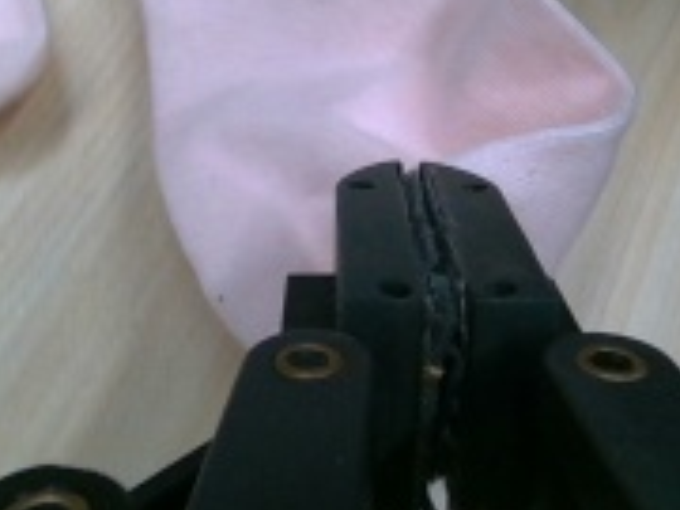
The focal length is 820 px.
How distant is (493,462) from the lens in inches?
3.20

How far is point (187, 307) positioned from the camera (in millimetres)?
140

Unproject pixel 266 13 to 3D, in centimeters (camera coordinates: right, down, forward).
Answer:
(-1.4, -4.5, 15.0)

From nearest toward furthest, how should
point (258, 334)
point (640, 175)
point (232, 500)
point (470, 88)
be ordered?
point (232, 500) → point (258, 334) → point (470, 88) → point (640, 175)

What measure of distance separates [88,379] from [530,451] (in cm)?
8.0

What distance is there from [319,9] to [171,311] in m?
0.063

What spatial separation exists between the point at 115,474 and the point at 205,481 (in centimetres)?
7.7

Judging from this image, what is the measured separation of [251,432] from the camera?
0.065 metres

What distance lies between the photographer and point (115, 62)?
0.153 meters

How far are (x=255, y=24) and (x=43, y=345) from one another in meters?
0.067

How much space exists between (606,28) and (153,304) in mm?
115

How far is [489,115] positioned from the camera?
0.142 metres

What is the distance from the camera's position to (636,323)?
156 millimetres

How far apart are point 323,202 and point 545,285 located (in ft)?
0.176

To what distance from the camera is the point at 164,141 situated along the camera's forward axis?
0.439ft

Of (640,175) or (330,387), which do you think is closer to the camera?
(330,387)

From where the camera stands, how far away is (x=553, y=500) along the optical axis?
0.247ft

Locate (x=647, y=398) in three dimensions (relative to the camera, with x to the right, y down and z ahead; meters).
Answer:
(0.026, 0.012, 0.069)

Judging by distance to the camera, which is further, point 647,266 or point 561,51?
point 647,266

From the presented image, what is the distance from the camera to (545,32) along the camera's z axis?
0.452 feet

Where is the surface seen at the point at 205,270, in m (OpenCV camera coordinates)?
(-0.020, 0.002, 0.122)

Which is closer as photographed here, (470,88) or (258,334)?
(258,334)

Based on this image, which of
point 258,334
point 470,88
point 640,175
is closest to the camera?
point 258,334
